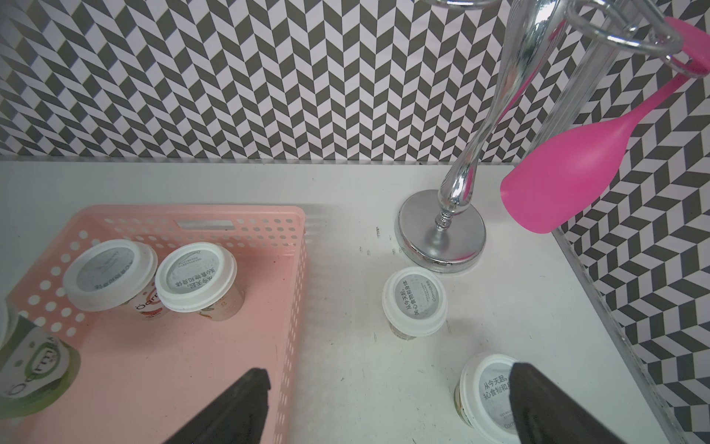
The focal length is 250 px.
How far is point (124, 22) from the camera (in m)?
0.325
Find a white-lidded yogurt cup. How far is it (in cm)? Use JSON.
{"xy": [107, 279], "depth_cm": 25.1}
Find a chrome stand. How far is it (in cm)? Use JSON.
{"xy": [440, 222], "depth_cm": 39.0}
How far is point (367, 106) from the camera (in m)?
0.431
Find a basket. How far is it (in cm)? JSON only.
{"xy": [161, 366], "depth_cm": 27.2}
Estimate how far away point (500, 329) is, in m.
0.338
